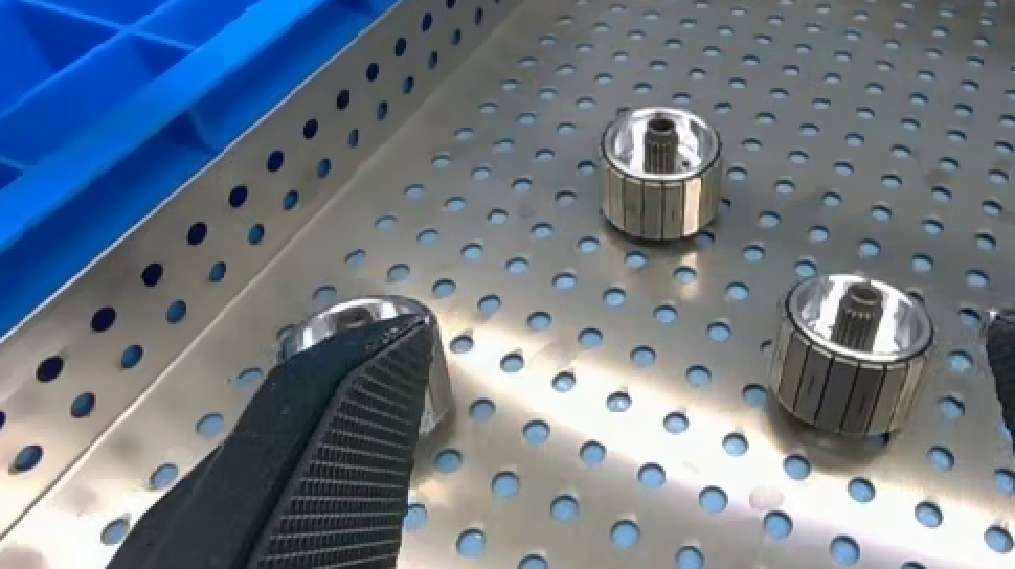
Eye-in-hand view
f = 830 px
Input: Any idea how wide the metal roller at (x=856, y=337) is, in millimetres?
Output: roughly 35 mm
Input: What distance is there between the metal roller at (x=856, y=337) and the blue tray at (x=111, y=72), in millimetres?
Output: roughly 242 mm
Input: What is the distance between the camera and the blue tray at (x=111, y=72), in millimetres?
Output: roughly 263 mm
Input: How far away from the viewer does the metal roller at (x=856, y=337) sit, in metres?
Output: roughly 0.205 m
